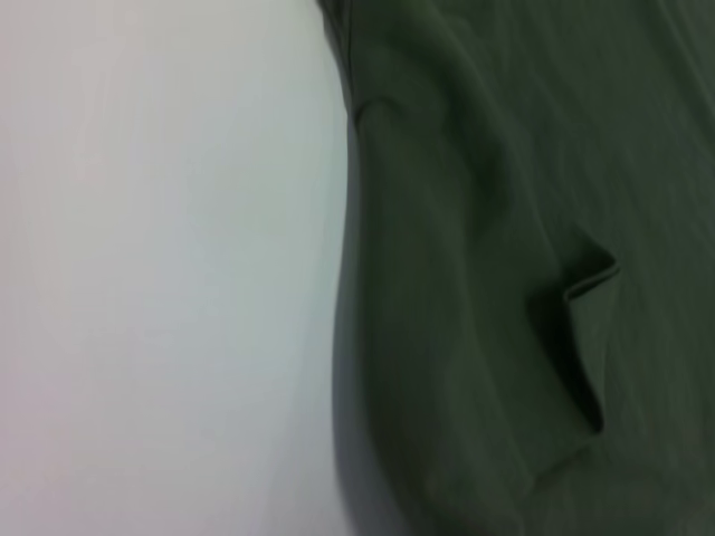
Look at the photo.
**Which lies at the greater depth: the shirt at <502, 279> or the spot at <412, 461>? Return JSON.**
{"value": "shirt at <502, 279>"}

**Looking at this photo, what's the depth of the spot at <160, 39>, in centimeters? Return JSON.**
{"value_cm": 20.2}

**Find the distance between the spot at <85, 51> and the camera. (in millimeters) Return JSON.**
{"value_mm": 185}

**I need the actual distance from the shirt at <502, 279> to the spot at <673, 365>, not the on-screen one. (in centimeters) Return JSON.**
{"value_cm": 12.3}

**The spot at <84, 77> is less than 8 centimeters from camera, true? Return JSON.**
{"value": false}

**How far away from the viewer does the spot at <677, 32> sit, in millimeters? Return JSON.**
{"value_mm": 451}

